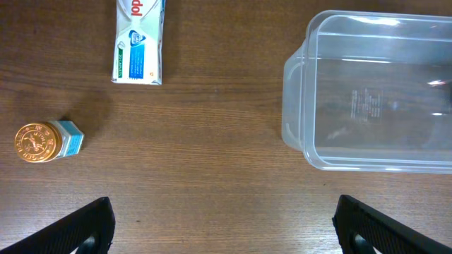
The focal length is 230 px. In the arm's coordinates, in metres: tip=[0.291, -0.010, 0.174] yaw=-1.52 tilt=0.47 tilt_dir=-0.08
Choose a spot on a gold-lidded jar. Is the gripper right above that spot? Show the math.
Gold-lidded jar: at (38, 140)
Going straight down, the gripper lands at: (216, 156)
Gap right in the picture ≈ -0.169 m
Gap up in the picture ≈ 0.022 m
Picture right, in the arm's axes = (cos(yaw), sin(yaw)) = (cos(-1.52), sin(-1.52)) = (0.051, -0.999)
Picture up, in the arm's axes = (-sin(yaw), cos(yaw)) = (0.999, 0.051)
Move = gap right * picture right + gap up * picture up = -0.169 * (0.051, -0.999) + 0.022 * (0.999, 0.051) = (0.013, 0.170) m
New position = tip + move = (0.291, -0.010) + (0.013, 0.170) = (0.304, 0.160) m
Length of the move = sqrt(0.013^2 + 0.170^2) = 0.170 m
Lined up (within 0.02 m)? 0.170 >= 0.02, so no
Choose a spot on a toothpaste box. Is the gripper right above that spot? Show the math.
Toothpaste box: at (137, 65)
Going straight down, the gripper lands at: (216, 156)
Gap right in the picture ≈ -0.084 m
Gap up in the picture ≈ 0.100 m
Picture right, in the arm's axes = (cos(yaw), sin(yaw)) = (cos(-1.52), sin(-1.52)) = (0.051, -0.999)
Picture up, in the arm's axes = (-sin(yaw), cos(yaw)) = (0.999, 0.051)
Move = gap right * picture right + gap up * picture up = -0.084 * (0.051, -0.999) + 0.100 * (0.999, 0.051) = (0.096, 0.089) m
New position = tip + move = (0.291, -0.010) + (0.096, 0.089) = (0.387, 0.079) m
Length of the move = sqrt(0.096^2 + 0.089^2) = 0.131 m
Lined up (within 0.02 m)? 0.131 >= 0.02, so no
